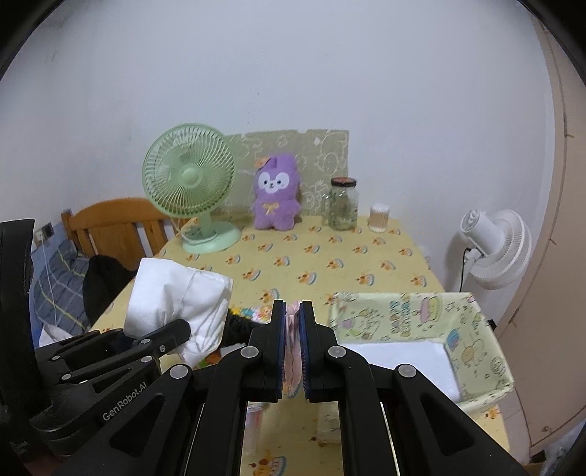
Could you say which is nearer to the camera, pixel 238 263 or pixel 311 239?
pixel 238 263

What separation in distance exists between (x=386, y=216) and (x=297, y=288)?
1.137 feet

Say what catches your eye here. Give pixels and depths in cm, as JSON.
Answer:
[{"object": "pale green cartoon-print fabric box", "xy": [476, 337], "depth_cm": 18.8}]

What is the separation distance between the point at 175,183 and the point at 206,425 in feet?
1.552

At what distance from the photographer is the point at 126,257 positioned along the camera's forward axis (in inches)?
34.73

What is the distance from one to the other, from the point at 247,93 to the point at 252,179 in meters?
0.285

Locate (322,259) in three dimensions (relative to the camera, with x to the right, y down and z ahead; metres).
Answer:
(0.070, 0.020, 0.503)

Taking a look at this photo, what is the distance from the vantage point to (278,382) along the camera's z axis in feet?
0.226

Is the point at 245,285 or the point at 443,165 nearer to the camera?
the point at 245,285

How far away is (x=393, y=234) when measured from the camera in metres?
0.594

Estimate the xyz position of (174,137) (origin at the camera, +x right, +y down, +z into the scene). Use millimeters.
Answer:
(-239, -233, 378)

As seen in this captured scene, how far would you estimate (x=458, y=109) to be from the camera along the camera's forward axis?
485 mm

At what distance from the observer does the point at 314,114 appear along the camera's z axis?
22.75 inches

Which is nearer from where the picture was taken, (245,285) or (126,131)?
(245,285)

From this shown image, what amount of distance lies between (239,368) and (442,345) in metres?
0.327

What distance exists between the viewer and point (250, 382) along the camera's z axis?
6.7 centimetres

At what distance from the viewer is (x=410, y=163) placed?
2.013 feet

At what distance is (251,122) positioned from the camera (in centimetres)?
60.3
